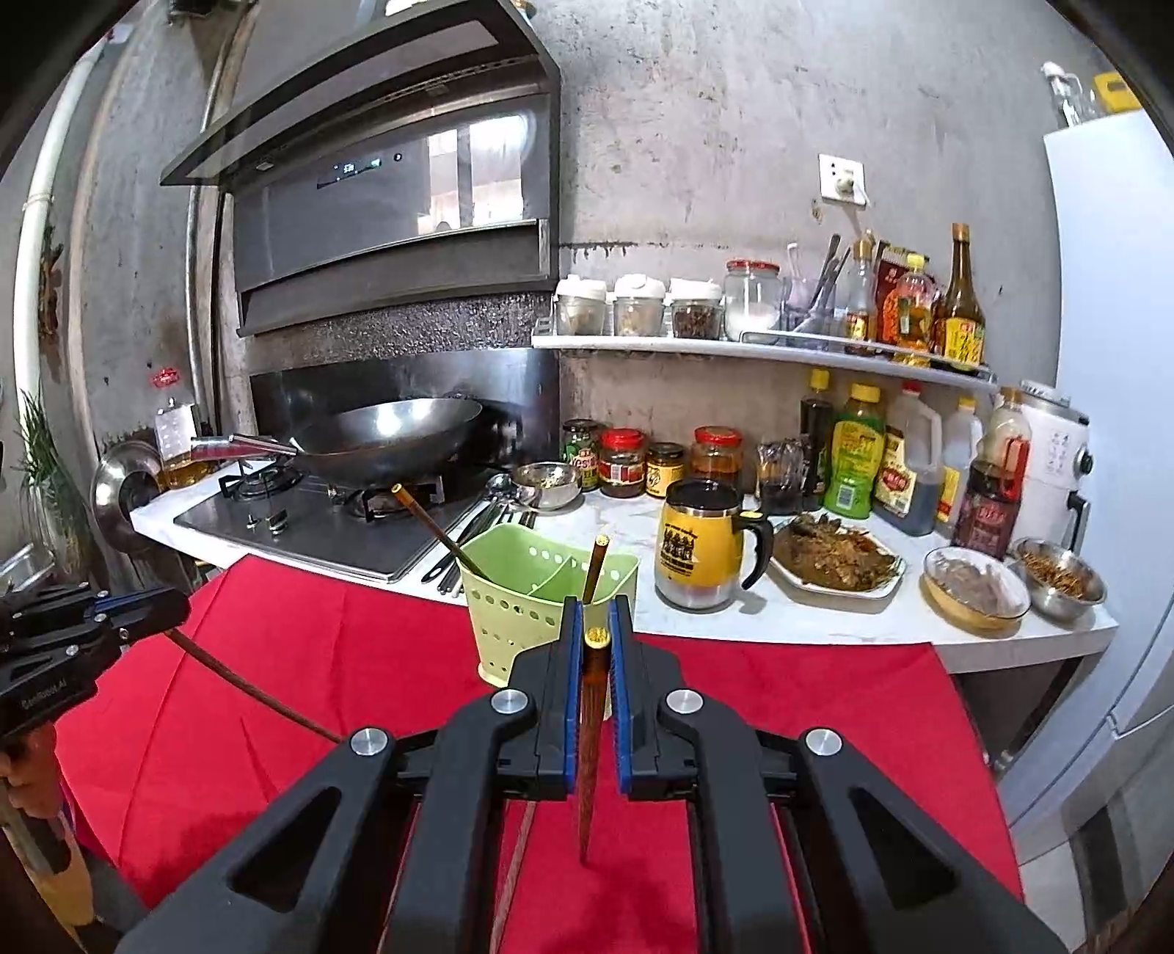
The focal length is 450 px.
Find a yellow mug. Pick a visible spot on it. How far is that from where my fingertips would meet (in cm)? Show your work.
Where the fingertips would meet: pixel (596, 626), depth ~ 12.9 cm
Yellow mug: pixel (703, 518), depth ~ 46.6 cm
Forward = object depth - fingertip depth = 46.6 - 12.9 = 33.7 cm
Right of the fingertips ~ 11.5 cm
Down from the fingertips ~ -1.9 cm
Distance = sqrt(forward**2 + right**2 + down**2) = sqrt(33.7**2 + 11.5**2 + (-1.9)**2) = 35.7 cm
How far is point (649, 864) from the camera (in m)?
0.235
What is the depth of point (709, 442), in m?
0.736
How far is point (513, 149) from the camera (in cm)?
60.9
